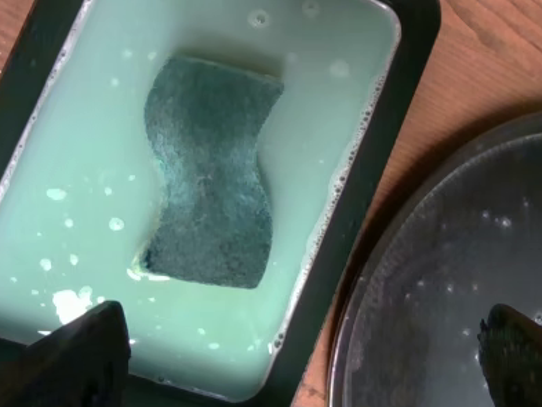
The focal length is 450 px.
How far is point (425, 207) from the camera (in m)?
0.29
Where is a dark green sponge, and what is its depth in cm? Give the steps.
Position in the image: (211, 100)
Endpoints: (201, 282), (216, 64)
Size in pixels = sqrt((216 - 201)^2 + (282 - 64)^2) = 219 px
Real size ≈ 11.1 cm
Distance = focal length * real size / size in pixels = 450 * 11.1 / 219 = 22.8 cm
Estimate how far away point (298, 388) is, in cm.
25.9
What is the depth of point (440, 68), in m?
0.29
